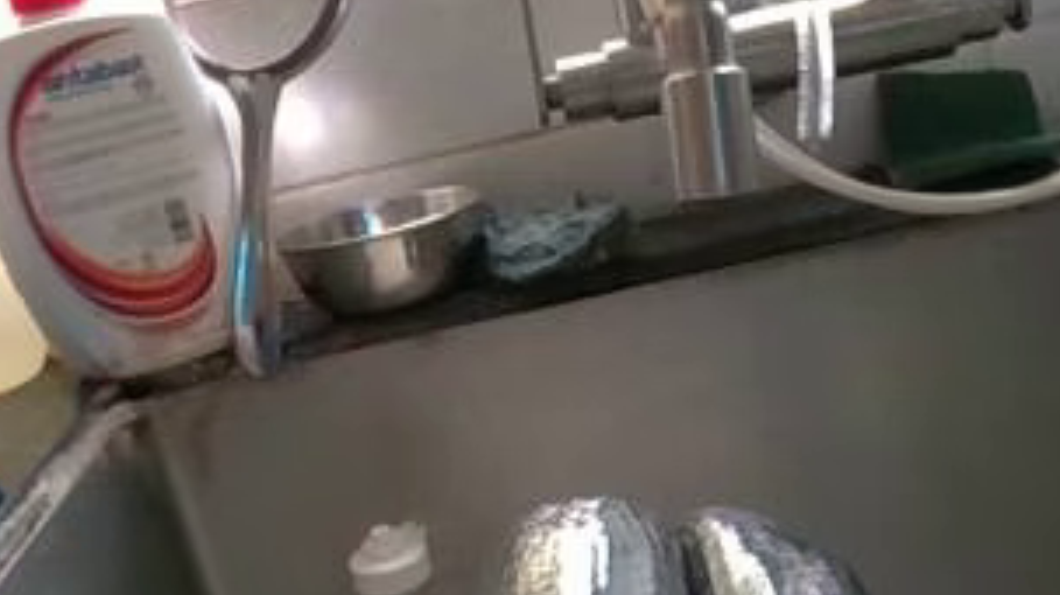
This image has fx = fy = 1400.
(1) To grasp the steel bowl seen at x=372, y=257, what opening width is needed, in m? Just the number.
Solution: 0.074
